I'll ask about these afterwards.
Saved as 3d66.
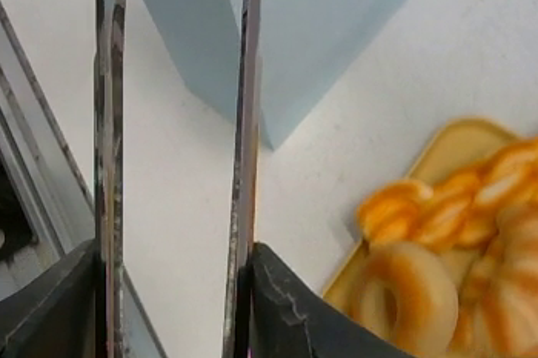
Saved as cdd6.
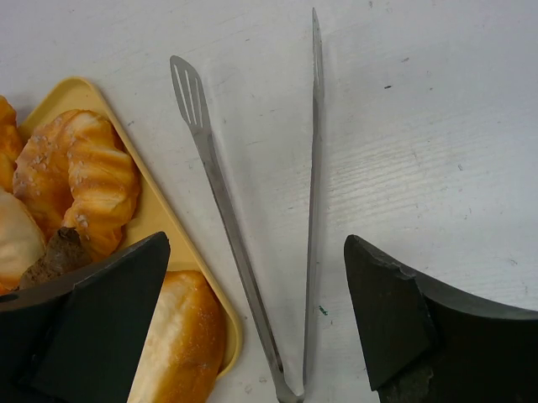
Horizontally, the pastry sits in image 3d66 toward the right.
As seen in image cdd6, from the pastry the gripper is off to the right.
